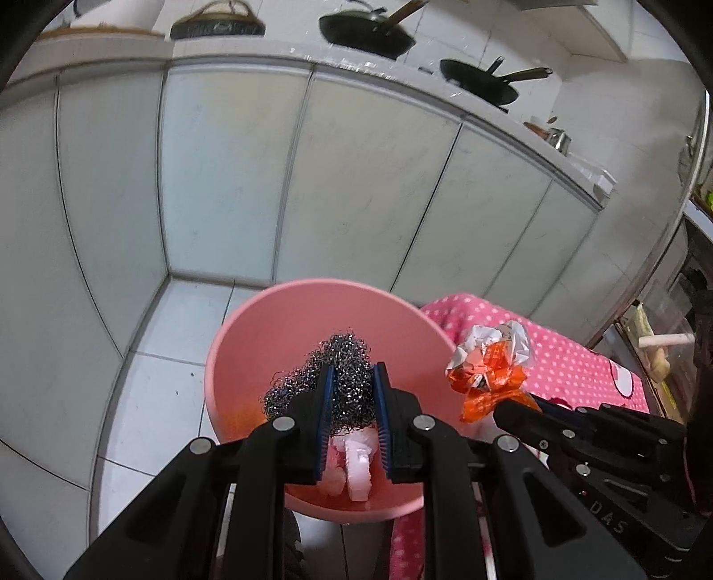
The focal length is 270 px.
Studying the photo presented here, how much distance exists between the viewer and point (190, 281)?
32.54 inches

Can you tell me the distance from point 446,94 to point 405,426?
2.360 feet

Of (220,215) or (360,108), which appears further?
(220,215)

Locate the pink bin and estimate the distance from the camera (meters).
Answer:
(249, 338), 0.233 meters

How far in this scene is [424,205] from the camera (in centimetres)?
73.0

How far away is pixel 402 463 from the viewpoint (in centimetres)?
6.6

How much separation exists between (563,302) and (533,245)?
35.5 cm

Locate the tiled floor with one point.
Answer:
(165, 401)

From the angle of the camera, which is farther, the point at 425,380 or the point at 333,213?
the point at 333,213

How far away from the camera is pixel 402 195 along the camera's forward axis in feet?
2.31

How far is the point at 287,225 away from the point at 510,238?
73.8 centimetres

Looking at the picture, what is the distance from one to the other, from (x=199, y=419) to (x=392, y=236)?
0.72m

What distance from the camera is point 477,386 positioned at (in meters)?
0.14

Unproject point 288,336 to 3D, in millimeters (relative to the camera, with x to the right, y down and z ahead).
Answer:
(-70, 36, 283)

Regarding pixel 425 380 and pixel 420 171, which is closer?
pixel 425 380

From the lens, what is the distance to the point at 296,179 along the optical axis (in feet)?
2.10

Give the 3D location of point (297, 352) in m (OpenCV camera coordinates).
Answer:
(-0.065, 0.056, 0.305)

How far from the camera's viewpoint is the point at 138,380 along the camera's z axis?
0.54m

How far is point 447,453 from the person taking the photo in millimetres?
64
